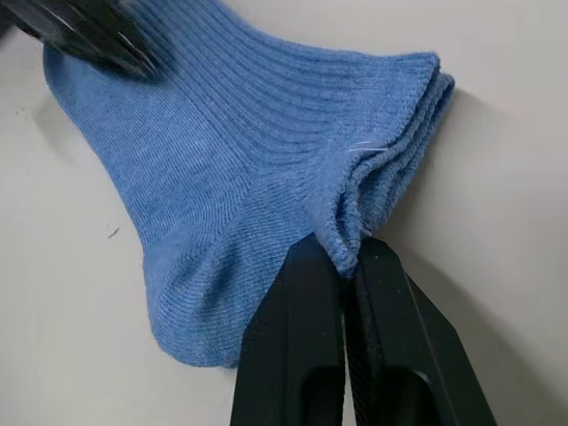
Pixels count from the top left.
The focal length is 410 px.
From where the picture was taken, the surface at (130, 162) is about 15.3 centimeters away.
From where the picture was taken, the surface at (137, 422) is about 11.7 centimeters away.
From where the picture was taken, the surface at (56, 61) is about 19.3 centimeters away.
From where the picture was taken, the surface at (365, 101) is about 10.6 centimeters away.
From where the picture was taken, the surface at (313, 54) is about 12.2 centimeters away.
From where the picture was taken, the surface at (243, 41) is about 14.5 centimeters away.
